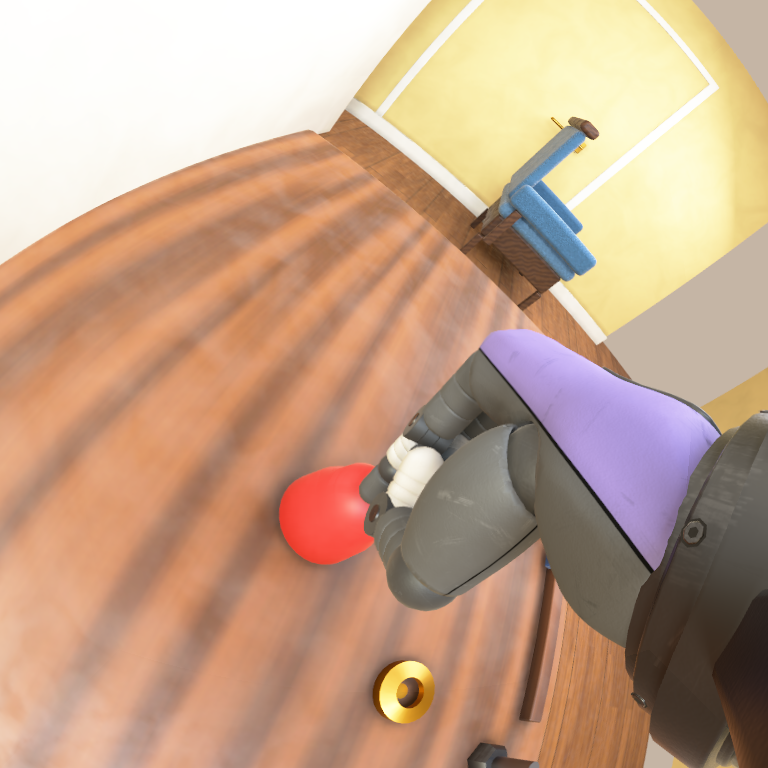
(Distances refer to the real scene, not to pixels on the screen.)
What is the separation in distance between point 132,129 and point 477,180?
2963mm

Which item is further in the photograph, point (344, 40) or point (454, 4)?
point (454, 4)

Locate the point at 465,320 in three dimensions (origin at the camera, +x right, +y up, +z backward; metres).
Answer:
(0.097, 0.075, -0.455)

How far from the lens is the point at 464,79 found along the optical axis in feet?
8.382

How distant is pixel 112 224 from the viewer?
23.3 cm

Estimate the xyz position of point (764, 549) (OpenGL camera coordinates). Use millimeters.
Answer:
(41, -18, -25)

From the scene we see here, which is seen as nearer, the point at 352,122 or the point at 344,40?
the point at 344,40

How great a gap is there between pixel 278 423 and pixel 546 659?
0.297m

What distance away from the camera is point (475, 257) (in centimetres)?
279.5

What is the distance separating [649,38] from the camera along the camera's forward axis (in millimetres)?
1724

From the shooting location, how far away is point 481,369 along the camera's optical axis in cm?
11.5

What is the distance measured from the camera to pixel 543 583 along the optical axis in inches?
12.65

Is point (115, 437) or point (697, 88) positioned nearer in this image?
point (115, 437)

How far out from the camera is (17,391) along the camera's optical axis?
0.150 meters

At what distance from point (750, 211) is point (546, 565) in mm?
4120

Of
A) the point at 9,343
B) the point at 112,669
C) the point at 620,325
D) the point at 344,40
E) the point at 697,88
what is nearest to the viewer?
the point at 112,669

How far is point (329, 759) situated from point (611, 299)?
162.06 inches

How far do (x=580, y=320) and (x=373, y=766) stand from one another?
4.113m

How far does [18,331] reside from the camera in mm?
161

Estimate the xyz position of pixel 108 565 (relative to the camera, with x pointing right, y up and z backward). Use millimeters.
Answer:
(-137, -90, -147)

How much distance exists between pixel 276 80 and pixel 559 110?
2394 mm

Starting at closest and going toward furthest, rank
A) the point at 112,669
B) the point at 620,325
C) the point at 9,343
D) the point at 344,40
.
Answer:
the point at 112,669 → the point at 9,343 → the point at 344,40 → the point at 620,325

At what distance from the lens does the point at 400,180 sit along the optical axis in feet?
8.998
